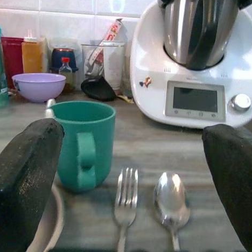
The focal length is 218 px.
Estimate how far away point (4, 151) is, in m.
0.07
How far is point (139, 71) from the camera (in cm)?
49.2
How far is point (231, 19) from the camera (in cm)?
45.3
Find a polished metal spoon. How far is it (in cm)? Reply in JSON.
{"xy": [172, 201], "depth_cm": 22.6}
